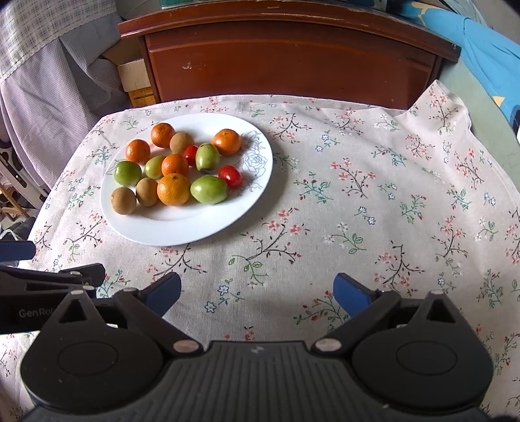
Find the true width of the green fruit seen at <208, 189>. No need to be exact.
4 cm
